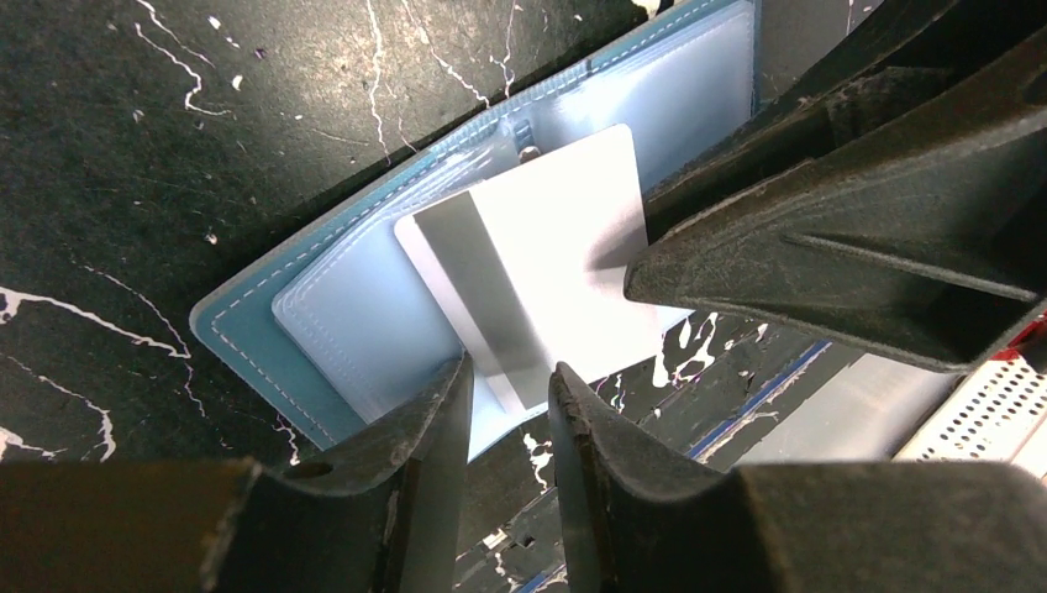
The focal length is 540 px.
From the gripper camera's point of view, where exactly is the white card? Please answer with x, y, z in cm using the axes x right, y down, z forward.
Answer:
[0.2, -1.3, 12.8]
